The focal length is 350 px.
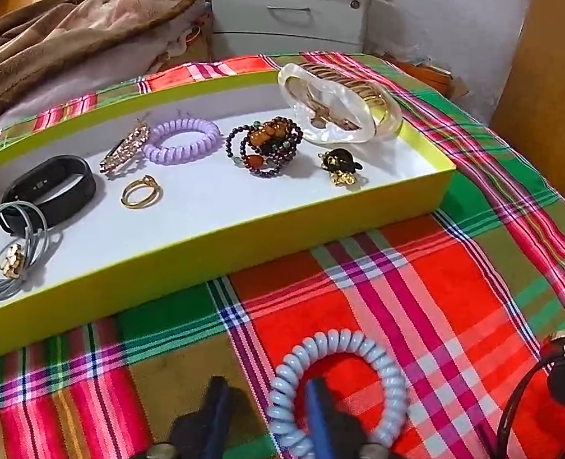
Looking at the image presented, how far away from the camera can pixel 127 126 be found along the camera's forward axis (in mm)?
221

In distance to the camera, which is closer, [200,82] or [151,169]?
[151,169]

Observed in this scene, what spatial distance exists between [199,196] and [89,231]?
63mm

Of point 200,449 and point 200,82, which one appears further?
point 200,82

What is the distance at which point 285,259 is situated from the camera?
161mm

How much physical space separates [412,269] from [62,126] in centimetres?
23.7

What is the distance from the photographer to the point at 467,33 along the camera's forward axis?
1.002m

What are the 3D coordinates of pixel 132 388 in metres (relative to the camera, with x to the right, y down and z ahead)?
(-0.057, 0.058, 0.111)

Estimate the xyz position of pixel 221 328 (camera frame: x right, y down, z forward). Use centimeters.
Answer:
(-2.4, 3.9, 13.2)

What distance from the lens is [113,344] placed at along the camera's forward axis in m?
0.123

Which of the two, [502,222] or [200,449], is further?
[502,222]

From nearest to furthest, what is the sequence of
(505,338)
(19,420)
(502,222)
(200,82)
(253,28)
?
(19,420) → (505,338) → (502,222) → (200,82) → (253,28)

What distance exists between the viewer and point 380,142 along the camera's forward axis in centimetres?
22.3

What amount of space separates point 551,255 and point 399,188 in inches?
5.28

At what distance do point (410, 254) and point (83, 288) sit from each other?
0.150m

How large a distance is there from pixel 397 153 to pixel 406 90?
157 millimetres

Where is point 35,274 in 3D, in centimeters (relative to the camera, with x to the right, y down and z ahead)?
(-12.6, 1.7, 14.3)

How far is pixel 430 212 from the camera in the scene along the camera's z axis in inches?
7.68

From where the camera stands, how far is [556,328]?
14.6cm

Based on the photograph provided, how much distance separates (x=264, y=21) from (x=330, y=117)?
0.698 m

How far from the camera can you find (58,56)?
436mm

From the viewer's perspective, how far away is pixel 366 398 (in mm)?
117

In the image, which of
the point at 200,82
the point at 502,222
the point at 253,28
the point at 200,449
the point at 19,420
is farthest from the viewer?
the point at 253,28
